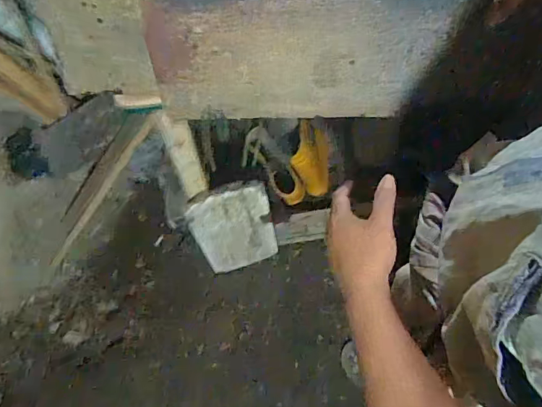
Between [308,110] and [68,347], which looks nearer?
[308,110]

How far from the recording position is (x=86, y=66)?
62.8 centimetres

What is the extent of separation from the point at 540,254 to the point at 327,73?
1.237 feet

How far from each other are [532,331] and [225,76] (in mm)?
463

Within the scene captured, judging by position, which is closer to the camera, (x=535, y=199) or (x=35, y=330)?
(x=535, y=199)

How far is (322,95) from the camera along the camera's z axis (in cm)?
58.7

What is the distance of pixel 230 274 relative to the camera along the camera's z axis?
141.3cm

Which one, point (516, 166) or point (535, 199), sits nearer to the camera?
point (535, 199)

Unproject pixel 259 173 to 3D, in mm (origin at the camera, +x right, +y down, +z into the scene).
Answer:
(-27, -82, 1222)

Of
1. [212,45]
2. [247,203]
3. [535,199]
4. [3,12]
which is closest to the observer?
[535,199]

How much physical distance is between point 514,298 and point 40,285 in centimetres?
163.4

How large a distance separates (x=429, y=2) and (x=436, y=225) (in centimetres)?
25.7

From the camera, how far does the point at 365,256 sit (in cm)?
47.9

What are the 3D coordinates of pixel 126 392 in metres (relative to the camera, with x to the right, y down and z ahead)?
(-0.404, 0.533, 1.359)

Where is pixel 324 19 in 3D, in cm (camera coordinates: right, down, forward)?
(6.4, -21.9, 51.8)

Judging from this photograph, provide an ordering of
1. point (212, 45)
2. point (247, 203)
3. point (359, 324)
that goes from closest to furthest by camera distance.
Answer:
point (359, 324), point (212, 45), point (247, 203)

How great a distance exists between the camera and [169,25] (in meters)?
0.546

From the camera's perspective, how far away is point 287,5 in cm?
51.4

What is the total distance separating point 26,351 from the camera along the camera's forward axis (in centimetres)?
148.2

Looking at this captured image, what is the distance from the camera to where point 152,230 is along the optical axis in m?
1.682

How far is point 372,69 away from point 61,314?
1.374 metres

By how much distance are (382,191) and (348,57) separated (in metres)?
0.179

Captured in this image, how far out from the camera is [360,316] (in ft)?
1.473
